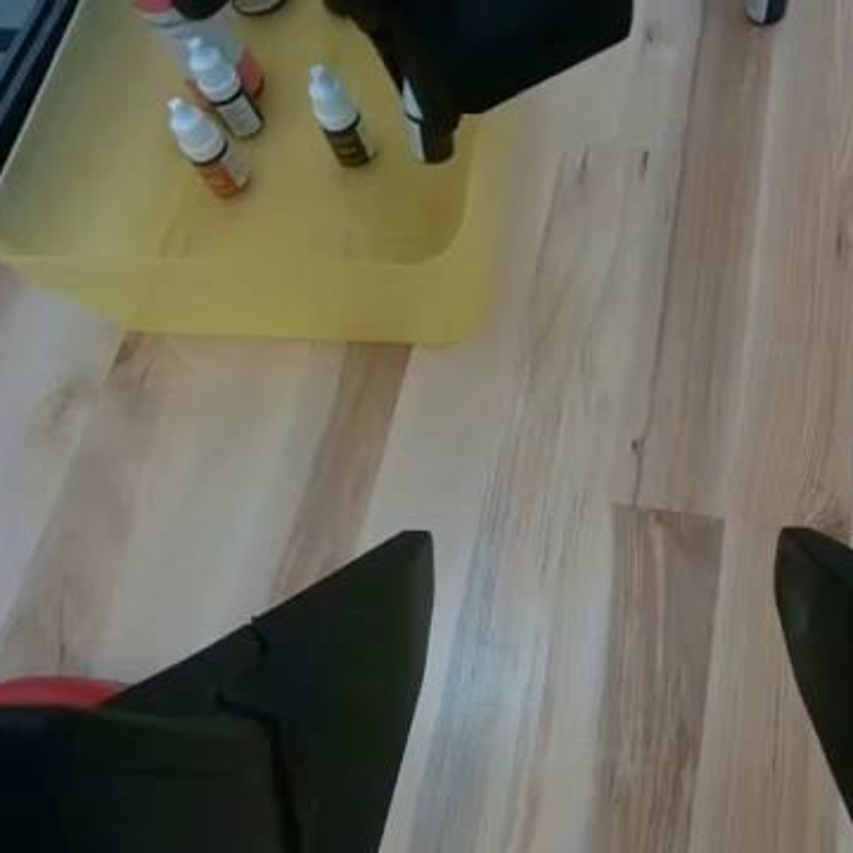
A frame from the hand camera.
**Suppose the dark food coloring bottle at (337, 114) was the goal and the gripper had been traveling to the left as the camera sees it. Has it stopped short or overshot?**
Stopped short

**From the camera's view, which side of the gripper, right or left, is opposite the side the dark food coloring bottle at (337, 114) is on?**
Right

